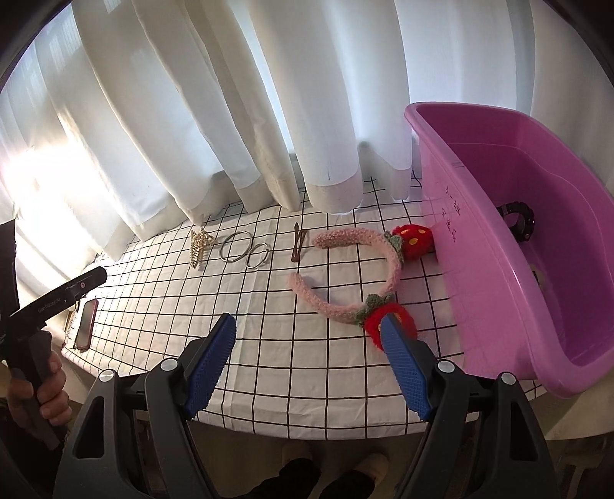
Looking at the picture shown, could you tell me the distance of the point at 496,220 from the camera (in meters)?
0.11

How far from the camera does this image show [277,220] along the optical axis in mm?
437

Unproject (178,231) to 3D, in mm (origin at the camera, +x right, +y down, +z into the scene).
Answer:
(-321, -75, 519)

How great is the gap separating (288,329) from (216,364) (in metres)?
0.23

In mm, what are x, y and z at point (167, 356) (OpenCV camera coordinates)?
(-237, 160, 325)

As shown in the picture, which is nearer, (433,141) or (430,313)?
(433,141)

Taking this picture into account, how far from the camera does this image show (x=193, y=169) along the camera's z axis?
41.0cm

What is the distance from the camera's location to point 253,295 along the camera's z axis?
353 mm

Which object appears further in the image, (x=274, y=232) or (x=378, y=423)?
(x=274, y=232)

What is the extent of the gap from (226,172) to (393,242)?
310 mm

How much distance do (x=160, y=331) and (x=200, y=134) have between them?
0.38m

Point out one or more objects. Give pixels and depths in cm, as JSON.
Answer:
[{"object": "checked tablecloth", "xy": [268, 368], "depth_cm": 28.3}, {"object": "fuzzy pink headband", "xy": [394, 271], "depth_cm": 28.5}, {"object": "purple tub", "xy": [499, 246], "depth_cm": 10.7}]

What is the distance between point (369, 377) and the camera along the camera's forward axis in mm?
247

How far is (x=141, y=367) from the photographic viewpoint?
0.32m

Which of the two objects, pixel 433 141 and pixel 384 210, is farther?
pixel 384 210

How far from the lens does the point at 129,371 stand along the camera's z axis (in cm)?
31.9

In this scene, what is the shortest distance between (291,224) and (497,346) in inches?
14.47

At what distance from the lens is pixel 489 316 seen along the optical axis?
14.5cm
